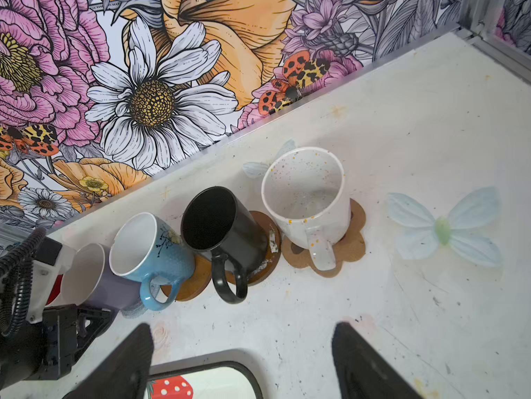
Quick one: lateral offset from the jaws to the speckled white mug? Use metres.

0.072 meters right

How deep is the speckled white mug relative to the fingertips, in the gripper's pointing direction? Use metres.

0.218 meters

